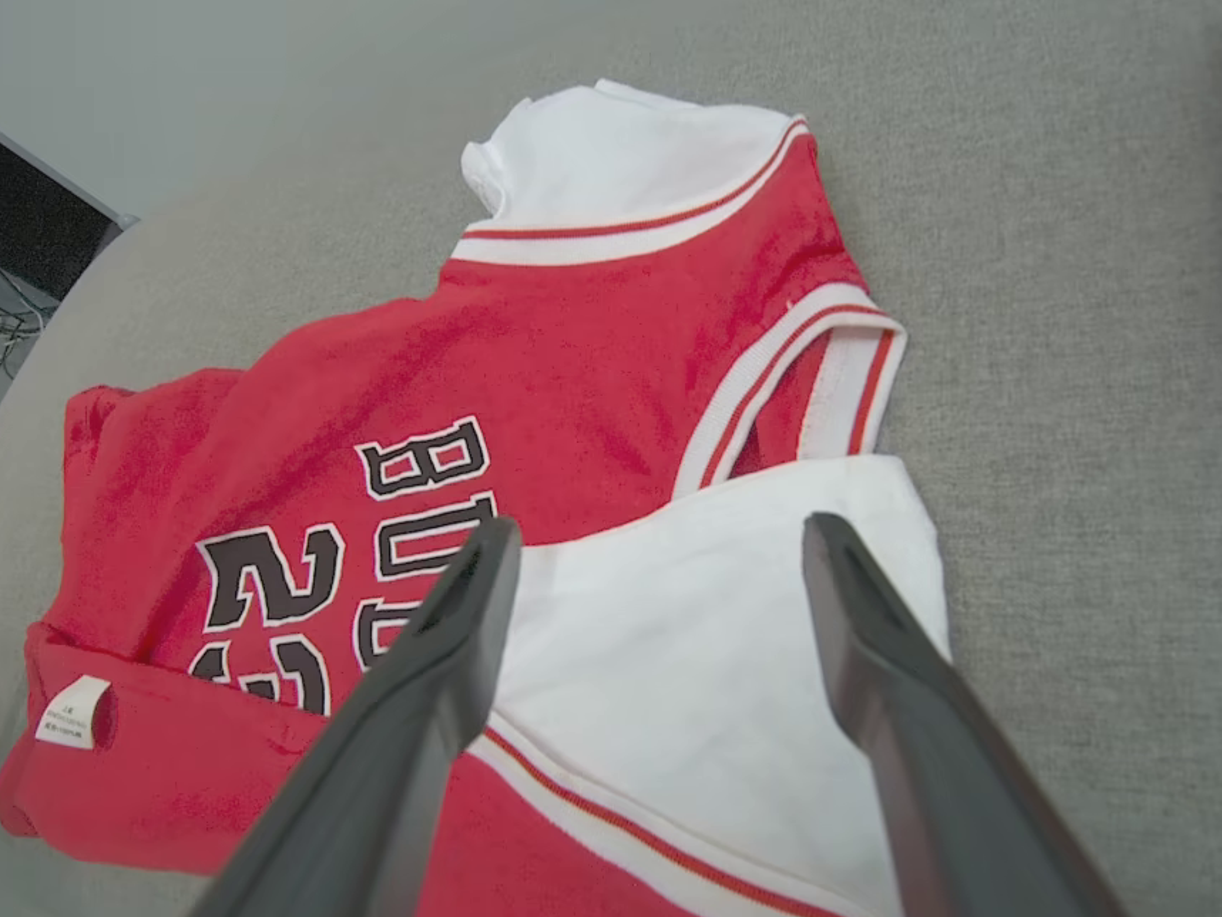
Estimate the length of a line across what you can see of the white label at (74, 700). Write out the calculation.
True size ≈ 2.8 cm
Endpoints: (63, 745), (81, 676)
Size in pixels = √((81 - 63)² + (745 - 676)²) = 71 px
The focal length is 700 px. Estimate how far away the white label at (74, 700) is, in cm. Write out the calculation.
Depth = focal length · true size / size in pixels = 700 · 2.8 / 71 = 27.6 cm
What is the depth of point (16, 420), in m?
0.521
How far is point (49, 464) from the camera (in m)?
0.464
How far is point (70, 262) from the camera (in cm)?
140.7
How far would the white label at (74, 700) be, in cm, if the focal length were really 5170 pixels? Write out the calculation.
Depth = focal length · true size / size in pixels = 5170 · 2.8 / 71 = 203.9 cm
